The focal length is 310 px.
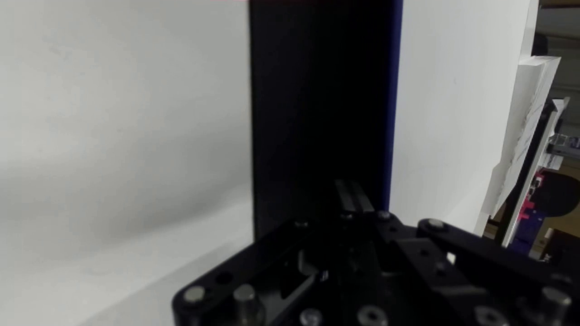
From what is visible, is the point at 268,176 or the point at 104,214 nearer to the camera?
the point at 104,214

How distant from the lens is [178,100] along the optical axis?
3.82 inches

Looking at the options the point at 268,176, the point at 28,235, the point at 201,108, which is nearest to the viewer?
the point at 28,235

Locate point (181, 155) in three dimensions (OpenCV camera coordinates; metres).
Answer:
(-0.035, -0.002, 0.103)

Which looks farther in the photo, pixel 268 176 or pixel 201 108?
pixel 268 176

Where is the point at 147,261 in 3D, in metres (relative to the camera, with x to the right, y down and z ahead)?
(-0.047, 0.034, 0.106)

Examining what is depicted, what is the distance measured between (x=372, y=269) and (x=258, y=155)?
2.48 inches

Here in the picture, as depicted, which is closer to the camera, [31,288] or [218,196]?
[31,288]

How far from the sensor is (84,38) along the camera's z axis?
7.5 cm

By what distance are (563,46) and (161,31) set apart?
3.678 m

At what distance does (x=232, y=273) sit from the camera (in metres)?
0.094

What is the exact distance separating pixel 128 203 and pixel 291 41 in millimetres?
82

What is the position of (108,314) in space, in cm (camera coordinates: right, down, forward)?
(-5.8, 5.0, 10.2)

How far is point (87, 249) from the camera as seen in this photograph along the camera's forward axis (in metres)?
0.091

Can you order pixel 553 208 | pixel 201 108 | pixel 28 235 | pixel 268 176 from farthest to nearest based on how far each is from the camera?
pixel 553 208 → pixel 268 176 → pixel 201 108 → pixel 28 235

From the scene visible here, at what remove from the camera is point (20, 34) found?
6.7 centimetres

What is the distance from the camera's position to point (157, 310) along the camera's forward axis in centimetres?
11.6

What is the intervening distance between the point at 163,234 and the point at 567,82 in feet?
11.610

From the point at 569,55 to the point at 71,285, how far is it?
3.669 meters

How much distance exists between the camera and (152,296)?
11.2cm

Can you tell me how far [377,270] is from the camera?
88mm

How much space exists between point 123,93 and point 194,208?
48mm

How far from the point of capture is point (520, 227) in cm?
244.4
